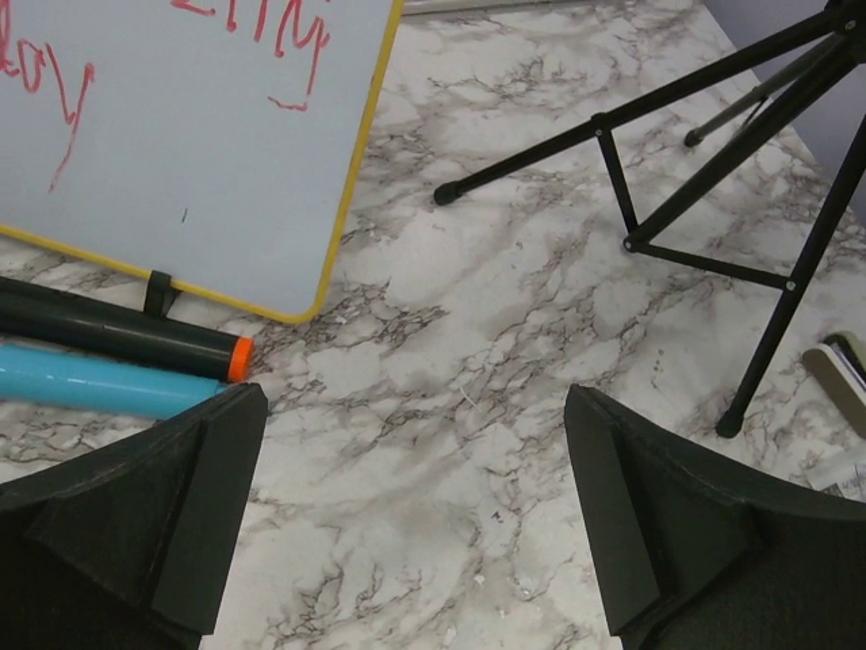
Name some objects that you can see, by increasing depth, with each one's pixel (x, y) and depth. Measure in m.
- light blue marker: [26, 374]; 0.326 m
- whiteboard with yellow frame: [215, 146]; 0.331 m
- black marker: [29, 310]; 0.339 m

